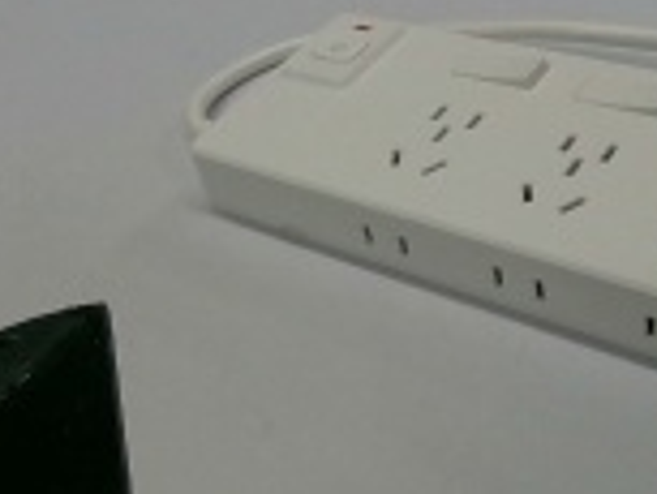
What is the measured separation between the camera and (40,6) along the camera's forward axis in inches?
18.36

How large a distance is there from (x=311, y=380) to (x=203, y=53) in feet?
0.625

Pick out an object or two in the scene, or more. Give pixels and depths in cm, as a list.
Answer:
- strip (586,199): 24.0 cm

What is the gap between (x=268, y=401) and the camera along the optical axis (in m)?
0.251

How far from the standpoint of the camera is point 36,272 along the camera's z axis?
31.5 cm

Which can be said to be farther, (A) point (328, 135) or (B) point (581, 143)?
(A) point (328, 135)

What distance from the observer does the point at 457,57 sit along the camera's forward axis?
0.303m

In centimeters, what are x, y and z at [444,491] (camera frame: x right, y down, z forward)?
(2.8, 5.8, 21.6)

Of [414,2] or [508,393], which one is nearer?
[508,393]

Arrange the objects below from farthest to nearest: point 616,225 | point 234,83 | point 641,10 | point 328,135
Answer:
point 234,83, point 641,10, point 328,135, point 616,225

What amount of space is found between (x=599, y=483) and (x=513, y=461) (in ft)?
0.069

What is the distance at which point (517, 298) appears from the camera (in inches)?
9.66

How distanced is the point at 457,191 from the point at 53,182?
16.4 cm

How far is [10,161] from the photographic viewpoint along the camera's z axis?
0.369 metres

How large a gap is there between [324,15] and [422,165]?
0.498 feet

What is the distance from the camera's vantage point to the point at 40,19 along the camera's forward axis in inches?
17.95

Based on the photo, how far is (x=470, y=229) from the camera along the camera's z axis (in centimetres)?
24.4

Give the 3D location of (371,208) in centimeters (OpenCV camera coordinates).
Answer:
(1.3, -1.1, 26.2)
